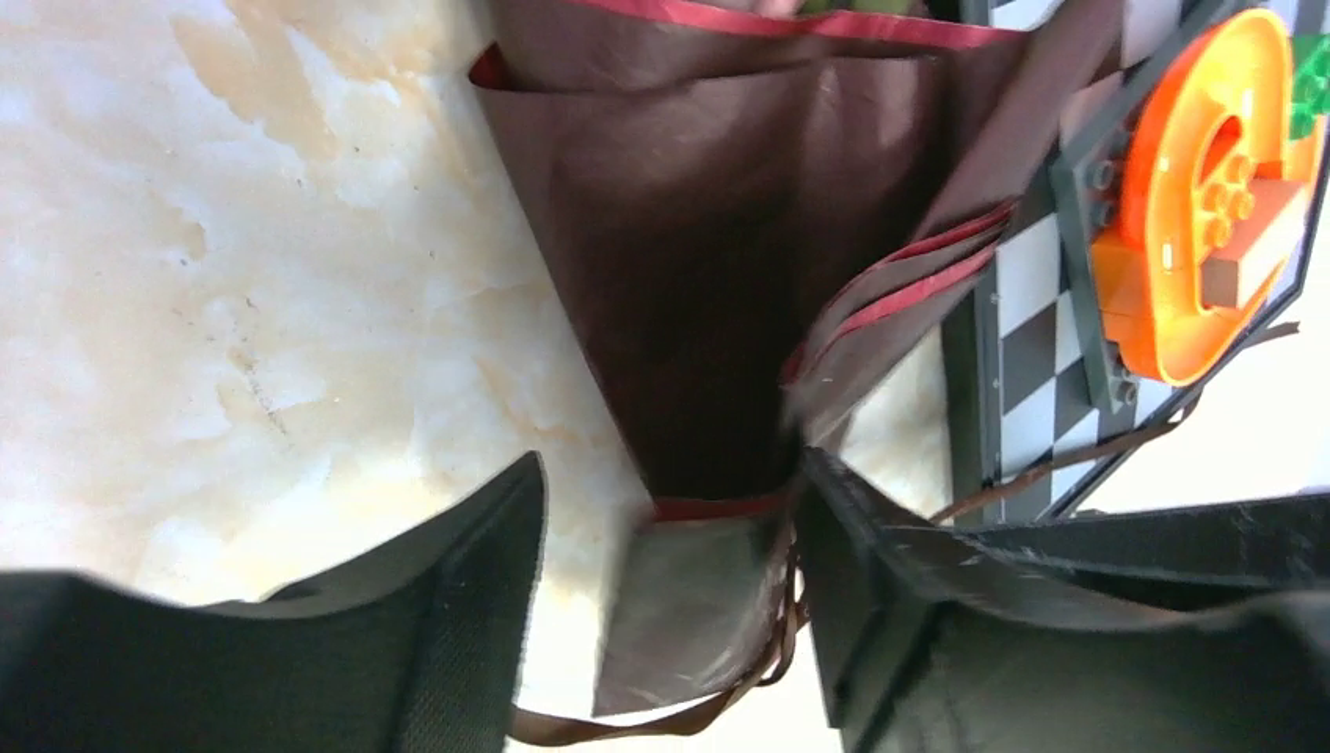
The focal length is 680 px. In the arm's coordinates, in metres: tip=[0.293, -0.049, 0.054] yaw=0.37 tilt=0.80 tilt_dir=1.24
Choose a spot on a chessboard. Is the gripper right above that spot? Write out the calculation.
Chessboard: pixel (1028, 408)
Where the gripper would land: (610, 424)
Error right in the image ≈ 0.182 m
Error up in the image ≈ -0.028 m (measured in the arm's xy plane; from this camera angle, the point appears above the landing spot)
Image right, in the arm's axes = (cos(yaw), sin(yaw)) = (cos(0.37), sin(0.37)) = (0.932, 0.362)
Image up, in the arm's axes = (-sin(yaw), cos(yaw)) = (-0.362, 0.932)
Move = error right * image right + error up * image up = 0.182 * (0.932, 0.362) + (-0.028) * (-0.362, 0.932) = (0.180, 0.040) m
New position = tip + move = (0.293, -0.049) + (0.180, 0.040) = (0.473, -0.009) m
Length of the move = sqrt(0.180^2 + 0.040^2) = 0.184 m
Lined up (within 0.02 m)? 0.184 >= 0.02, so no
